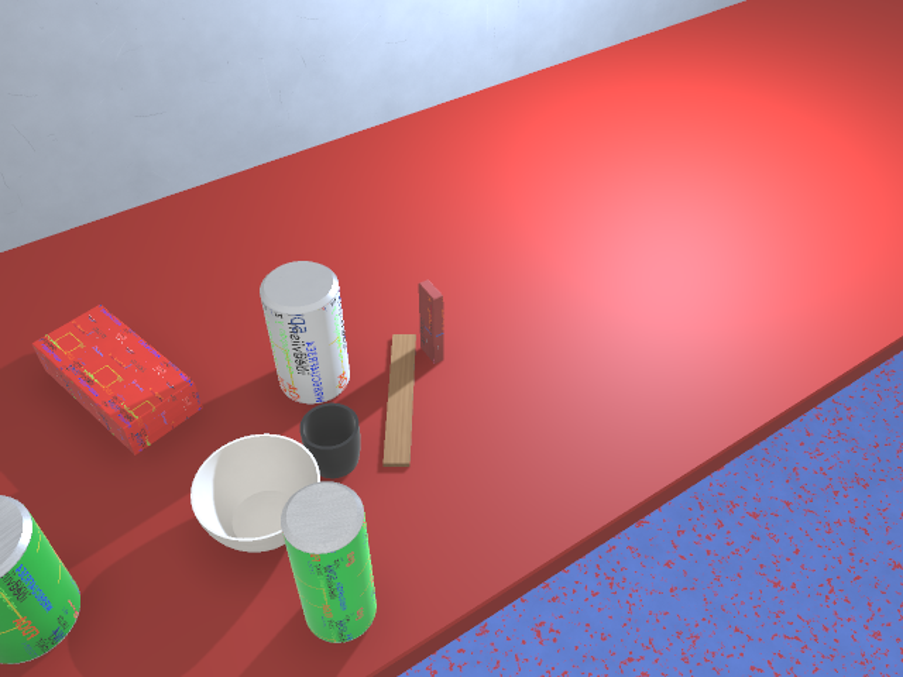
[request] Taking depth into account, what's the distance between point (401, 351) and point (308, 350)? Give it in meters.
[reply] Roughly 0.120 meters.
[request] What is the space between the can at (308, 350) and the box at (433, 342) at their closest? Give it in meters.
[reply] Roughly 0.074 meters.
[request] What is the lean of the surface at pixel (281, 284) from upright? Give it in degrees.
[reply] Roughly 90°.
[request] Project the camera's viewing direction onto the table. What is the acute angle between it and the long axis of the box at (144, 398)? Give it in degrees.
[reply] Roughly 49°.
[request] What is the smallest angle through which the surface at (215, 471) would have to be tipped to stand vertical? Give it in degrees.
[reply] Roughly 14°.
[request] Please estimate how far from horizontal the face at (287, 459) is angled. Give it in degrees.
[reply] Roughly 69°.
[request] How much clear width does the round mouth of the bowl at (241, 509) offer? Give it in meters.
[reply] Roughly 0.095 meters.
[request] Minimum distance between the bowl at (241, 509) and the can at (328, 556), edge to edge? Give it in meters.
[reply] Roughly 0.029 meters.
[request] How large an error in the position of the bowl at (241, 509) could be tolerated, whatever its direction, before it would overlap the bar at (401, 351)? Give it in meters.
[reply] Roughly 0.066 meters.
